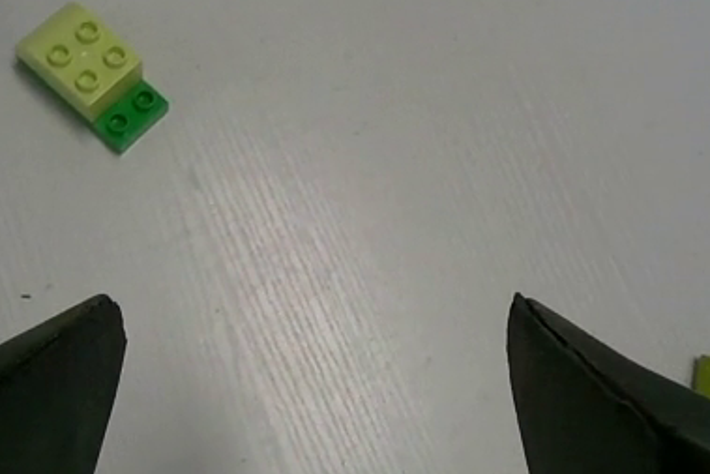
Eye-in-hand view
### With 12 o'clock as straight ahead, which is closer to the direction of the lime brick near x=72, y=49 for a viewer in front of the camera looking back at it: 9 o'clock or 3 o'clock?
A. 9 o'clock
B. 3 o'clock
B.

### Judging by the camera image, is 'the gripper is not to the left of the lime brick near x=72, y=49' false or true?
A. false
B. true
B.

